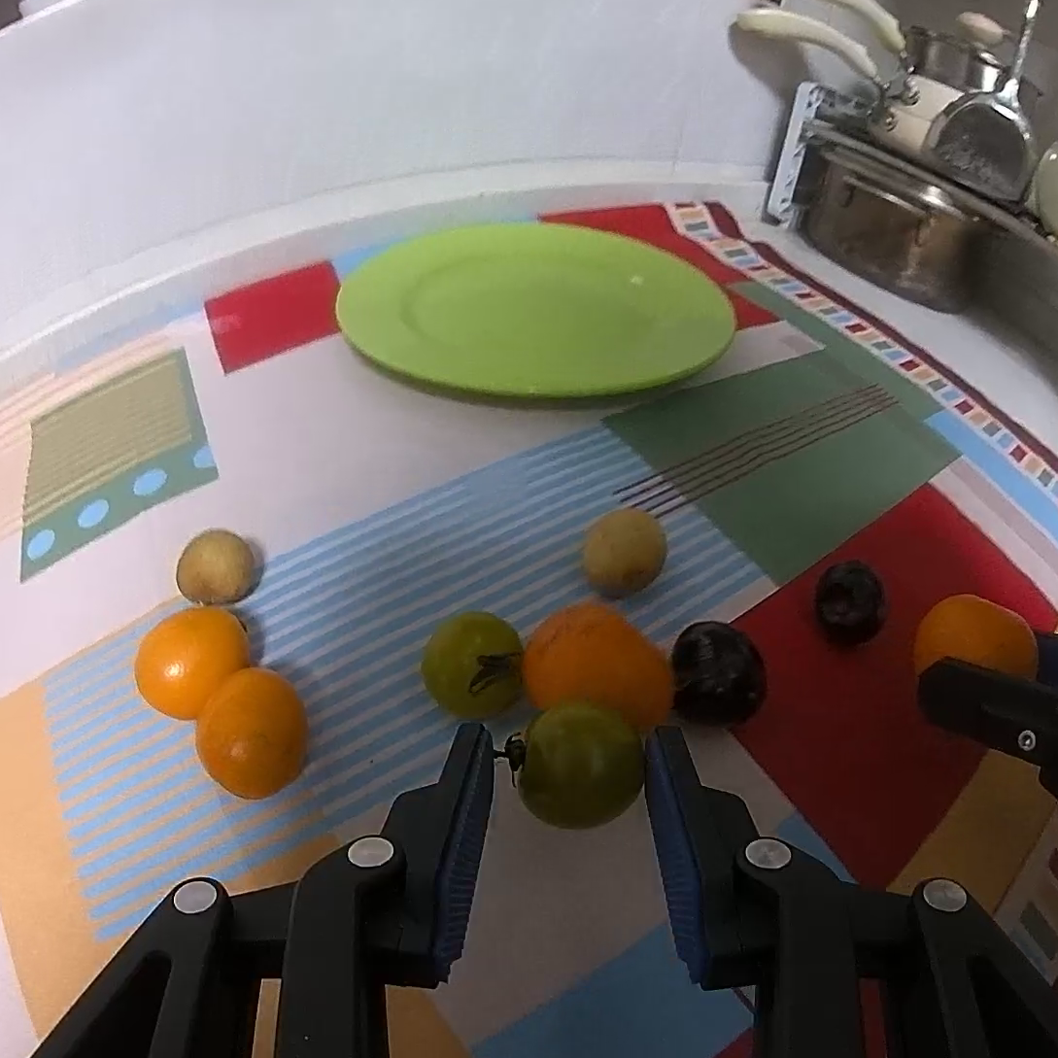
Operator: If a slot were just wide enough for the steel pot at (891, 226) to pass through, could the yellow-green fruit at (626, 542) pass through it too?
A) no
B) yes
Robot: B
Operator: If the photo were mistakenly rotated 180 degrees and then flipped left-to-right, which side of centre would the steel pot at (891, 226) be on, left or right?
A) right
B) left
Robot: A
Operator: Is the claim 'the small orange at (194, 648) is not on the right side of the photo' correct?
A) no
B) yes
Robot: B
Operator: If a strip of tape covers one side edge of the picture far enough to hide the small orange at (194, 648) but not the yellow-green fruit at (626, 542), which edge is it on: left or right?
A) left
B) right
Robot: A
